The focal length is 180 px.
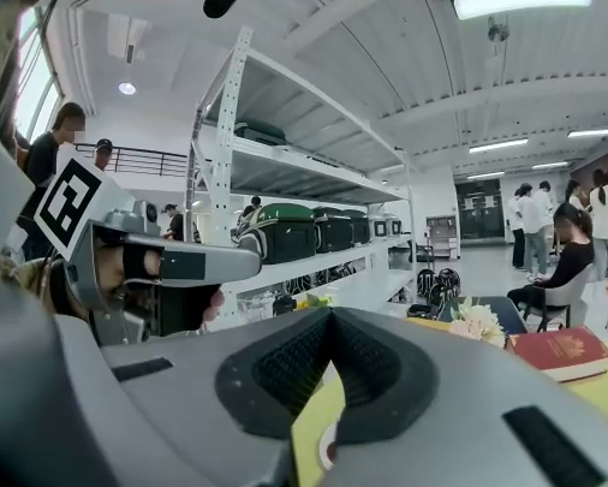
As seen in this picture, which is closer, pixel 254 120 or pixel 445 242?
pixel 254 120

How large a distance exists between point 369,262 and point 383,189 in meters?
1.271

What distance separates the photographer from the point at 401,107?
6.696 feet

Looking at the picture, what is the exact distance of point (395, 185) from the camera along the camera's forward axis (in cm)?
500.3

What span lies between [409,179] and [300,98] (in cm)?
160.1

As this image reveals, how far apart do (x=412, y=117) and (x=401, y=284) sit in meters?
2.473

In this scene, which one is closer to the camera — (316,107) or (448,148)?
(316,107)

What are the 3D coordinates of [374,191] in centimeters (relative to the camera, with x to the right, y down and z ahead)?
(54.5, -39.9, 130.0)

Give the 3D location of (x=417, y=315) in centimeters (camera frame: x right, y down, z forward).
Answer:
(107.3, 73.5, 152.1)

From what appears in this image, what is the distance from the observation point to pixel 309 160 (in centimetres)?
71.2

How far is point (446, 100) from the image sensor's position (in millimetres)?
1592

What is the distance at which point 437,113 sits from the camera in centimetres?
178.2

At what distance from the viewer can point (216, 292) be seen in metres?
0.167

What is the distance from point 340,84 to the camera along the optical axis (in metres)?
1.737

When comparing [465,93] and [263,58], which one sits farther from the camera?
[465,93]

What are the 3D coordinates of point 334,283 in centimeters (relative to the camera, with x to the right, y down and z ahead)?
(29.5, 39.5, 176.4)

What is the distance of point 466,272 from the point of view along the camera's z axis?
2967 mm

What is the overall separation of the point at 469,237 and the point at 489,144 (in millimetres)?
3188

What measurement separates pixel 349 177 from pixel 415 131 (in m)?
3.111

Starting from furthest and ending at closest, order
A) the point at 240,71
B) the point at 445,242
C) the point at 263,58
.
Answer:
the point at 445,242 > the point at 263,58 > the point at 240,71

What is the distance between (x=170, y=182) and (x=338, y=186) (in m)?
6.551

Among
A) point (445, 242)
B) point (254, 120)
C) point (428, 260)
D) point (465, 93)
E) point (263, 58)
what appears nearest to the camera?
point (263, 58)

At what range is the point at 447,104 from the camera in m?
1.602
